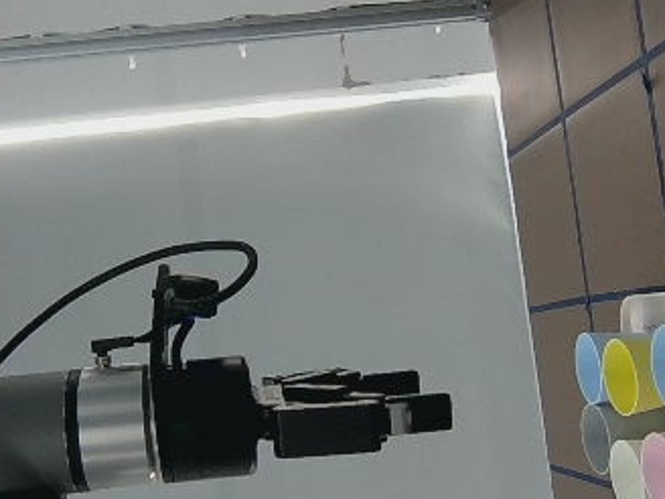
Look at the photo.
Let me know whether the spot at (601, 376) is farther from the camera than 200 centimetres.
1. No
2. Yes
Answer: 1. No
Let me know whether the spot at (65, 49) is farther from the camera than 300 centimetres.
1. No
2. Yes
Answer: 1. No
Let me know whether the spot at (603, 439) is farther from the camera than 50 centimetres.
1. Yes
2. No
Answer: 1. Yes
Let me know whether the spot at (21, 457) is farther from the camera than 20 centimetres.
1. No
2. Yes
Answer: 2. Yes
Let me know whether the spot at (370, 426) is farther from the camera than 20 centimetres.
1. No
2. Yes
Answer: 2. Yes
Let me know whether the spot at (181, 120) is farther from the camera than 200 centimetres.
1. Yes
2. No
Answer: 1. Yes
